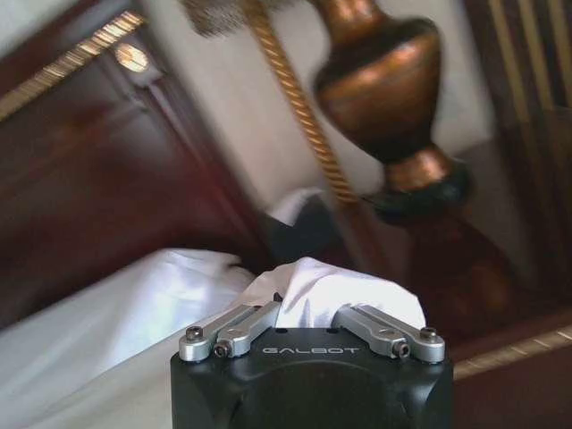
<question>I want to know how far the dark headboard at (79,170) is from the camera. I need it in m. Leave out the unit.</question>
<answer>0.781</answer>
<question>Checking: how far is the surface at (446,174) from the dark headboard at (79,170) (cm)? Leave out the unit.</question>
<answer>75.3</answer>
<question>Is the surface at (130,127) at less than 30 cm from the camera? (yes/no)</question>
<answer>no</answer>
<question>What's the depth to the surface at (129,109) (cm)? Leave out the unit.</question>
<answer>71.1</answer>
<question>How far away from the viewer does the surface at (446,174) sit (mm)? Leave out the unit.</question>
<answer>568</answer>
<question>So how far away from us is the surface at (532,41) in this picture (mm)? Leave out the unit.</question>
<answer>683</answer>
